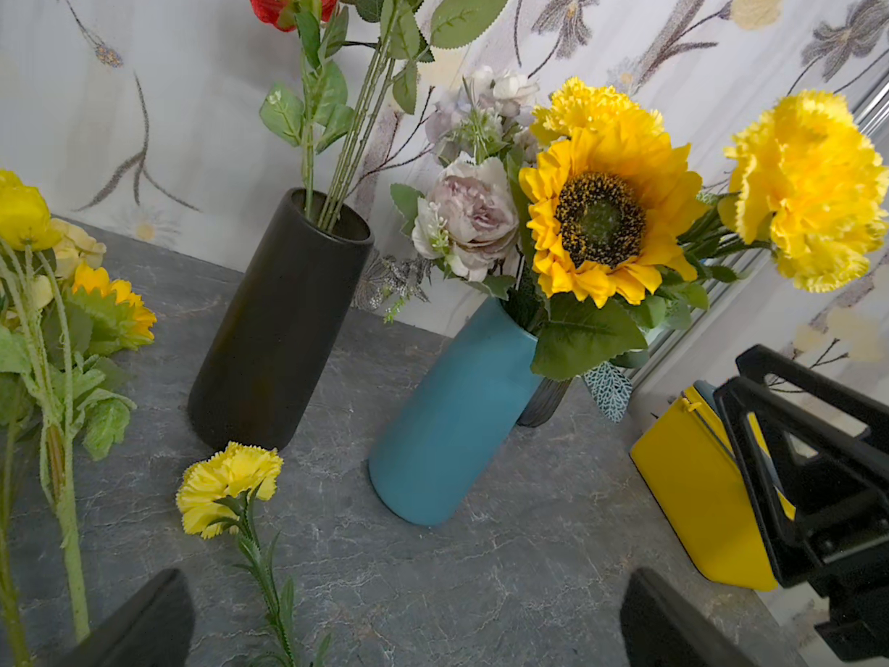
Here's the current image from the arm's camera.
In the wrist camera image, pointing straight at the yellow carnation at (812,181) requires the gripper to move up.
Horizontally, the black vase at (271,347) is offset from the gripper to the left.
In the photo, the yellow carnation at (812,181) is found to the right of the gripper.
Relative to my fingers, the blue vase at (430,456) is on my right.
